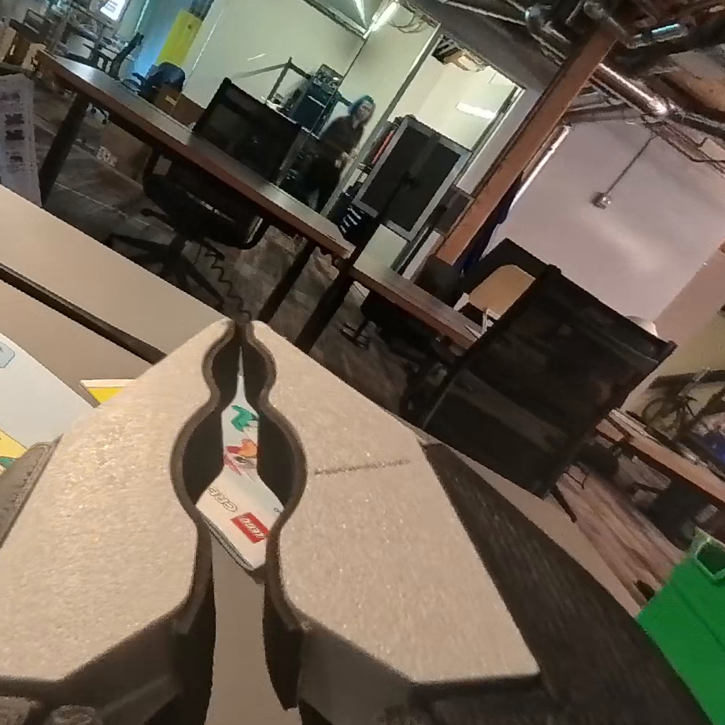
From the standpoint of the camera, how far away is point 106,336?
36.3cm

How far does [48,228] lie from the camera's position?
0.45 meters

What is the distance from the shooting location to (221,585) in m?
0.23

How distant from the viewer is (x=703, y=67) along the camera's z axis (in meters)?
4.59

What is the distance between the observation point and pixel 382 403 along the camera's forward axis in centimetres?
368.9

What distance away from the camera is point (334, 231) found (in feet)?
8.34

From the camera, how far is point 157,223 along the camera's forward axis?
4.03 meters

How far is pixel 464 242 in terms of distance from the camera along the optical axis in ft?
17.03

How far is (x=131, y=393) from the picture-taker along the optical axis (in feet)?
0.33
